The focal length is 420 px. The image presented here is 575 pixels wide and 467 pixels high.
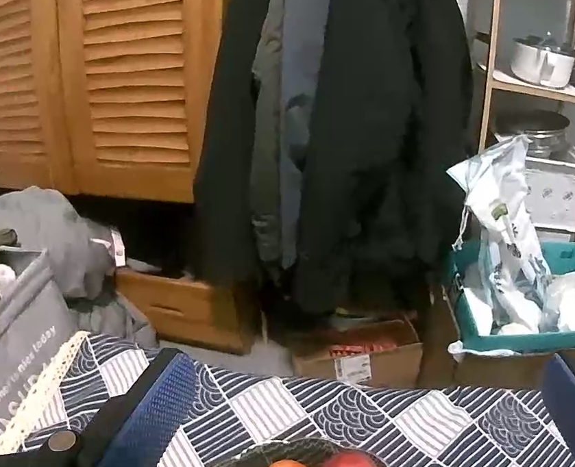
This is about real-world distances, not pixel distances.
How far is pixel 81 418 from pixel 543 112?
1.164 metres

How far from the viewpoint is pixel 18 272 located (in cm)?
57.5

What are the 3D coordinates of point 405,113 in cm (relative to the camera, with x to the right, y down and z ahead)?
(18.1, -19.0, 62.1)

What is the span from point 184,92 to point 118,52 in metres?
0.168

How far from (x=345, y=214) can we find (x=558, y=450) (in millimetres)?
462

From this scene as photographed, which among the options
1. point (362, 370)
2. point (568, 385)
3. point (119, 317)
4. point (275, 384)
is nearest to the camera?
point (568, 385)

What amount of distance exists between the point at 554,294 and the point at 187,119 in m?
0.750

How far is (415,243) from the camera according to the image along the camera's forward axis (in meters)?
0.739

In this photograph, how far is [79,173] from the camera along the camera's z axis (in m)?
0.873

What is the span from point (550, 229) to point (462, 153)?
35.1 cm

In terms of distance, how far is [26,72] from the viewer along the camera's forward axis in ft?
2.543

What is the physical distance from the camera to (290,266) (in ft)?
2.408

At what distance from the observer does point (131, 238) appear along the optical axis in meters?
1.051

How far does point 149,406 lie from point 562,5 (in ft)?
4.063

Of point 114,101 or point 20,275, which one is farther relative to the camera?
point 114,101

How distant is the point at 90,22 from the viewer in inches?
27.26

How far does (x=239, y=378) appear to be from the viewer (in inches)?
20.53

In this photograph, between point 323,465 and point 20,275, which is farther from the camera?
point 20,275

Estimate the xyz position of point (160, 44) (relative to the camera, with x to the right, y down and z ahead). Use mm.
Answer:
(-243, -337, 687)

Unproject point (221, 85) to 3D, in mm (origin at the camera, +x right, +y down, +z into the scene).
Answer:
(-114, -240, 658)

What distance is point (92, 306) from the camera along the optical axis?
88.6 cm

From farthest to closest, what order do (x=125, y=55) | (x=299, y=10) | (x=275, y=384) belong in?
(x=125, y=55) > (x=299, y=10) > (x=275, y=384)

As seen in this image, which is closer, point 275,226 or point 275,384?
point 275,384
